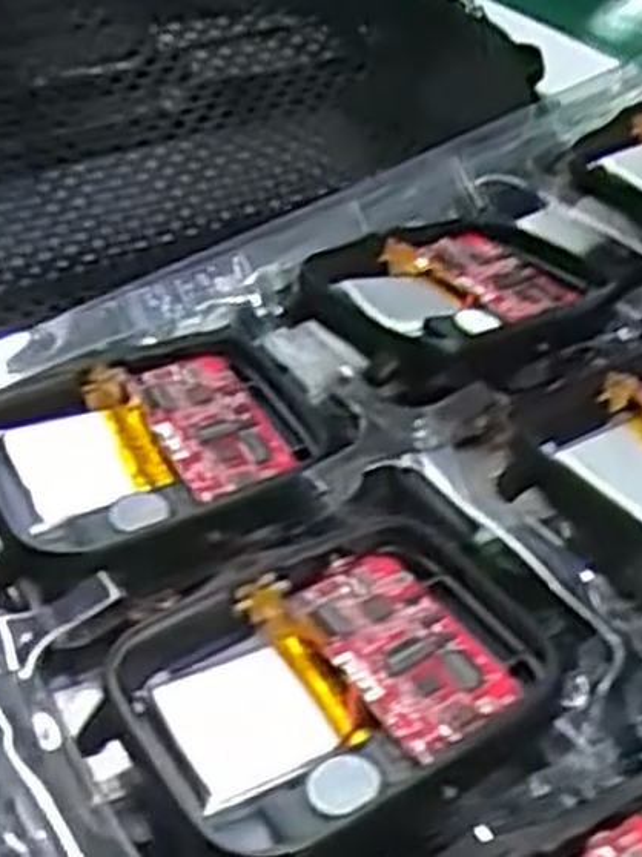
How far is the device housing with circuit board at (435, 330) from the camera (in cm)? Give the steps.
Endpoints: (285, 312), (611, 296)
Actual span: about 5.1 cm
Span in pixels = sqrt((611 - 285)^2 + (312 - 296)^2) = 326 px
Focal length: about 1160 px
Depth = focal length * actual span / span in pixels = 1160 * 5.1 / 326 = 18.1 cm
